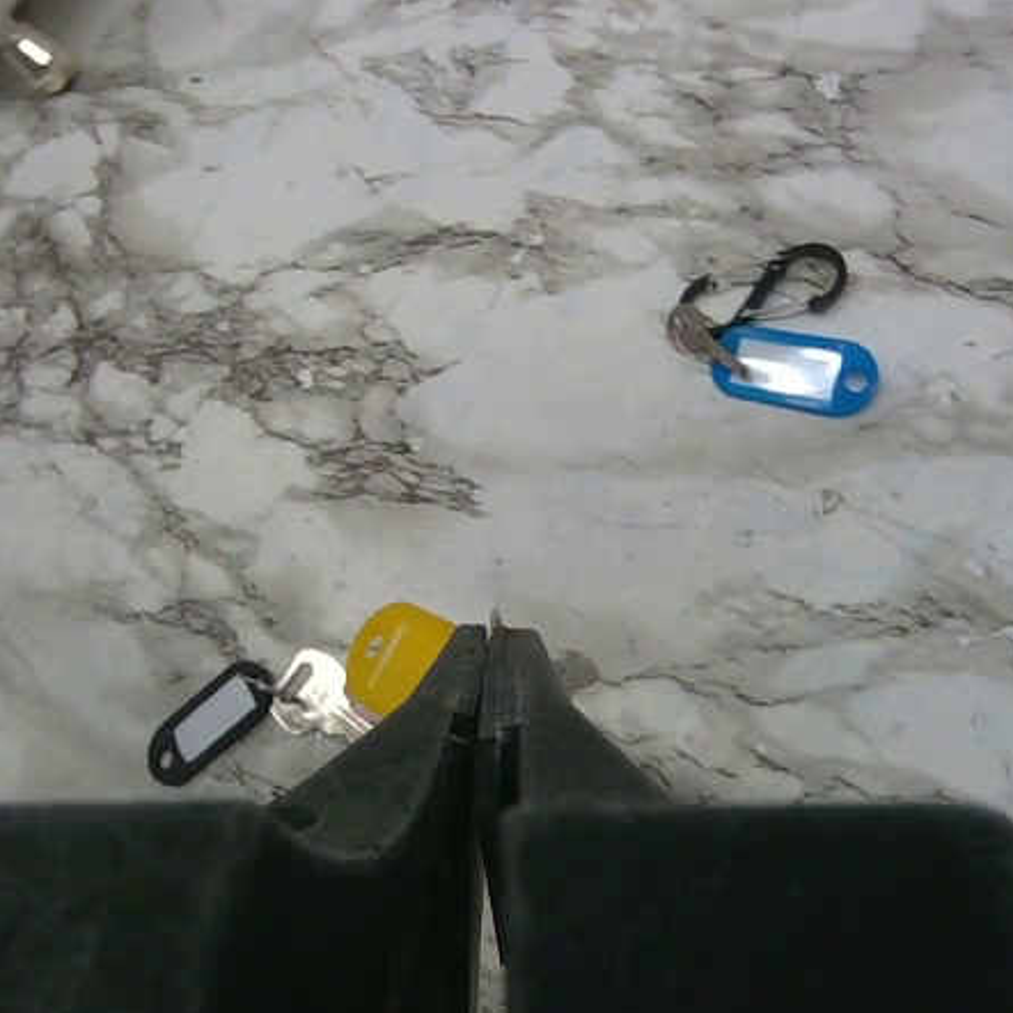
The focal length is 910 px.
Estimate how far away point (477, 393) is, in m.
0.30
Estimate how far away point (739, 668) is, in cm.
24.1
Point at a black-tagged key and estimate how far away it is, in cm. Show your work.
Pixel: (221, 713)
Endpoints: (151, 774), (269, 673)
Size in the image = sqrt((269 - 151)^2 + (774 - 673)^2) = 155 px
Real size ≈ 4.9 cm
Distance = focal length * real size / size in the image = 910 * 4.9 / 155 = 28.8 cm
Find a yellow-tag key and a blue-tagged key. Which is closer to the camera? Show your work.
Yellow-tag key: at (399, 642), depth ≈ 17.0 cm
Blue-tagged key: at (817, 374), depth ≈ 26.0 cm
Depths: 17.0 < 26.0
Answer: yellow-tag key
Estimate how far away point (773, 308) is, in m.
0.27
